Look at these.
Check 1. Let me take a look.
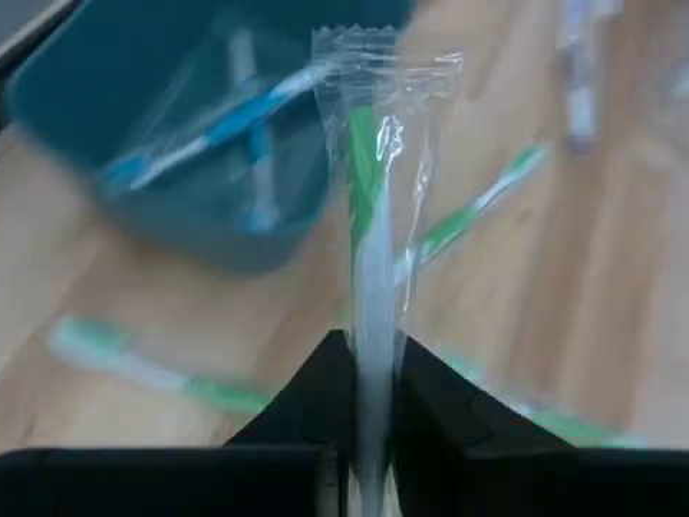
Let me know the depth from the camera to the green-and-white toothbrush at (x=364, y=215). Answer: That's 10.7 cm.
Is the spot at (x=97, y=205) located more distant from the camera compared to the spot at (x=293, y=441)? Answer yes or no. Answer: Yes.
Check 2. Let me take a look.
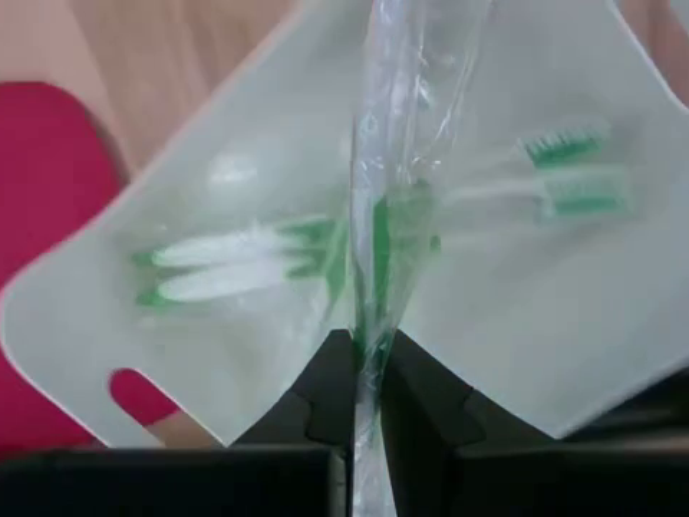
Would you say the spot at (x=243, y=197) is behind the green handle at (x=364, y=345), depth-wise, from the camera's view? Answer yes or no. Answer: Yes.
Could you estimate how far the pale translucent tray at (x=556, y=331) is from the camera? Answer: Looks like 20.8 cm.
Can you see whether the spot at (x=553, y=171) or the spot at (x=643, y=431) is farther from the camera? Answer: The farther one is the spot at (x=643, y=431).
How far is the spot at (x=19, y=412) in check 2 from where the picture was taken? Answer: Roughly 22.9 cm from the viewpoint.
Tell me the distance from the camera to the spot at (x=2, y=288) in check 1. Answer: Estimated at 22.6 cm.
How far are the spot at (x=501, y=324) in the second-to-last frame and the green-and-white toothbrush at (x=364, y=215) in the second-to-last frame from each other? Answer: Looks like 19.5 cm.
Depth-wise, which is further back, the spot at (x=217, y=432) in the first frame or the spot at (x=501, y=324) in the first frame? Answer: Probably the spot at (x=501, y=324) in the first frame.
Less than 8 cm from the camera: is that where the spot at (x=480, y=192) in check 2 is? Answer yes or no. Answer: No.
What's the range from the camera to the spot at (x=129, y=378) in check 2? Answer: About 22.4 cm.
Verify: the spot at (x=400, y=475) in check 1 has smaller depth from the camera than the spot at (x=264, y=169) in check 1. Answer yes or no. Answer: Yes.
